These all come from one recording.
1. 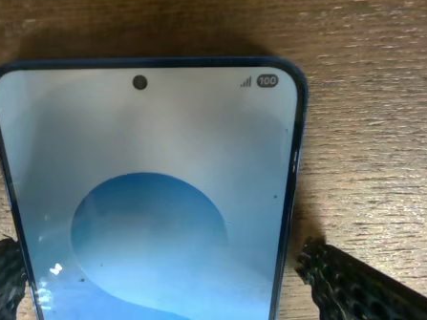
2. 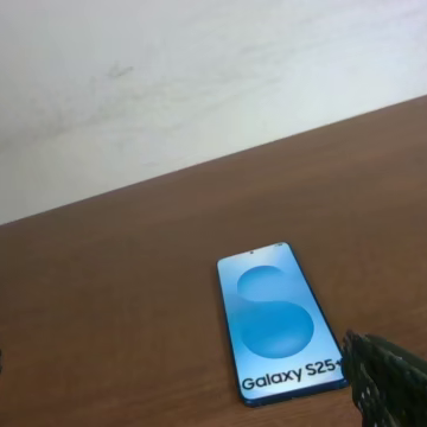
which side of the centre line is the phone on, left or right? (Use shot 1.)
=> left
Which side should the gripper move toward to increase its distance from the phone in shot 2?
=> left
